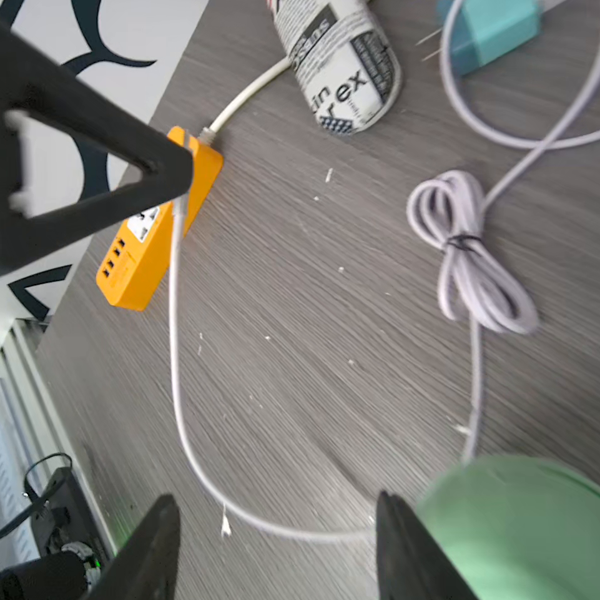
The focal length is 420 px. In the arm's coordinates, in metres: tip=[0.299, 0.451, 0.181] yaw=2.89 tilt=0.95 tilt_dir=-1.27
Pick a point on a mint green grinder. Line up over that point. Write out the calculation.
Mint green grinder: pixel (565, 566)
Spot straight below the gripper: (468, 461)
Error right in the picture ≈ 0.048 m
Error up in the picture ≈ -0.013 m
Picture right, in the arm's axes = (cos(yaw), sin(yaw)) = (cos(2.89), sin(2.89)) = (-0.969, 0.249)
Picture up, in the arm's axes = (-sin(yaw), cos(yaw)) = (-0.249, -0.969)
Move = error right × picture right + error up × picture up = 0.048 × (-0.969, 0.249) + (-0.013) × (-0.249, -0.969) = (-0.043, 0.025) m
New position = tip + move = (0.299, 0.451) + (-0.043, 0.025) = (0.256, 0.476) m
Distance to move = √((-0.043)² + 0.025²) = 0.050 m
Lined up to begin with (within 0.02 m)? 0.050 ≥ 0.02, so no
